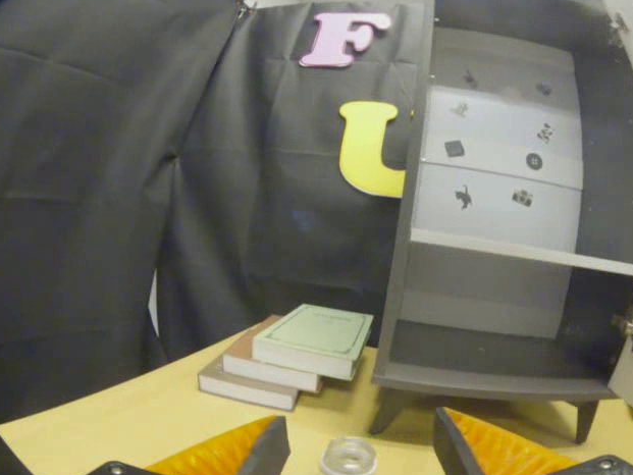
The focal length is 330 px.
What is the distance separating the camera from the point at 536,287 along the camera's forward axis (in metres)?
0.56

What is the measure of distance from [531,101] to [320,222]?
657mm

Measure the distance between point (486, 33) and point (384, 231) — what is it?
696mm

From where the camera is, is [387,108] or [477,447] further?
[387,108]

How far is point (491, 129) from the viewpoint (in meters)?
0.62

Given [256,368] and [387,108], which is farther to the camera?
[387,108]

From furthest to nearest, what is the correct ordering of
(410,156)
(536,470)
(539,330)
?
(539,330) → (410,156) → (536,470)

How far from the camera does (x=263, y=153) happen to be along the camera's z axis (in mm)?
949

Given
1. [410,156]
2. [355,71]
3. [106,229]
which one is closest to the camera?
[410,156]

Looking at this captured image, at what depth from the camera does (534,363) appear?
0.41 meters

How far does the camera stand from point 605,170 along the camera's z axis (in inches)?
17.23

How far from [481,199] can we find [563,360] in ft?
1.34

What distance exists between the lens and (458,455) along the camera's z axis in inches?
3.48

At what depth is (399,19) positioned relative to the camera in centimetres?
88.1

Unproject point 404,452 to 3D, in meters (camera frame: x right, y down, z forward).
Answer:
(0.114, 0.348, 0.358)

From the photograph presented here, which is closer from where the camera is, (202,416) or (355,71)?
(202,416)

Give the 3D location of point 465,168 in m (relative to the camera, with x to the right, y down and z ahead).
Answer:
(0.317, -0.175, 0.640)

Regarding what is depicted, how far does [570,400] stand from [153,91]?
4.183 feet

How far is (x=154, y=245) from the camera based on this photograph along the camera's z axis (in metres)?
0.93

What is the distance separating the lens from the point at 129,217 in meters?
0.83

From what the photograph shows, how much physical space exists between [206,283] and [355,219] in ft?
1.65

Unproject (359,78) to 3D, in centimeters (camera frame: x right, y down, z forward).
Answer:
(11.4, -55.5, 88.9)

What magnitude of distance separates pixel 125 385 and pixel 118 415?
0.317ft
